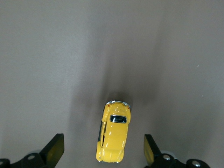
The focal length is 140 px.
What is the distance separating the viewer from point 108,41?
0.719 ft

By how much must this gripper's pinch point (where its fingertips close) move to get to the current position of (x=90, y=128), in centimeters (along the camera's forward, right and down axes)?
(6.9, -2.9, 1.2)

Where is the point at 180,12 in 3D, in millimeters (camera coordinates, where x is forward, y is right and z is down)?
(227, 114, -124)

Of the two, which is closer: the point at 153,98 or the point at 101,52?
the point at 101,52

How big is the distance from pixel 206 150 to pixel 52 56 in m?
0.336

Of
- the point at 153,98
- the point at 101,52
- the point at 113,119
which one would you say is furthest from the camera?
the point at 153,98

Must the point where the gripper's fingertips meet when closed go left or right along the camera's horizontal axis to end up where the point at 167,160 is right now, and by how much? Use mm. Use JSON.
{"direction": "right", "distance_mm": 51}

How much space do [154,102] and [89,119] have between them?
0.119m

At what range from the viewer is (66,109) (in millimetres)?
224

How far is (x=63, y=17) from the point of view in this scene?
0.678 feet

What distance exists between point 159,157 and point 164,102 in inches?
5.93

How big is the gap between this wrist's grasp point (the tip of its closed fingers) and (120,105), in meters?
0.062

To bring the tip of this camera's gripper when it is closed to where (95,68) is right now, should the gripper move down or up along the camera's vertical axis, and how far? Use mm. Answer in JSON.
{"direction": "up", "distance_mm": 90}

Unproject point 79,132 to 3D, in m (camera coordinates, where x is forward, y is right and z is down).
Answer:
(0.232, -0.057, 0.080)

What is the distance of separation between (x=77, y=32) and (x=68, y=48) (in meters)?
0.029

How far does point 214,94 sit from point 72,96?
258mm

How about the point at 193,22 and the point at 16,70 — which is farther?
the point at 193,22

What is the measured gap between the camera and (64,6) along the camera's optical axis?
205mm

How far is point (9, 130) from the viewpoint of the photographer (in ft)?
0.715

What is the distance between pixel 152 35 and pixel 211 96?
161 mm

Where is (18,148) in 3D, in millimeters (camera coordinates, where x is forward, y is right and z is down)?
(223, -157, 105)

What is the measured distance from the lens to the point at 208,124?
0.260 meters

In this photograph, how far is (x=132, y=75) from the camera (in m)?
0.231

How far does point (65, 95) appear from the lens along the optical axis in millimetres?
222

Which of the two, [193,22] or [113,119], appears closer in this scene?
[113,119]

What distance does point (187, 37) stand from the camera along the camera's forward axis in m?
0.234

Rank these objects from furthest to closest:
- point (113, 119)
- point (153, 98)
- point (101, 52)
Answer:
1. point (153, 98)
2. point (101, 52)
3. point (113, 119)
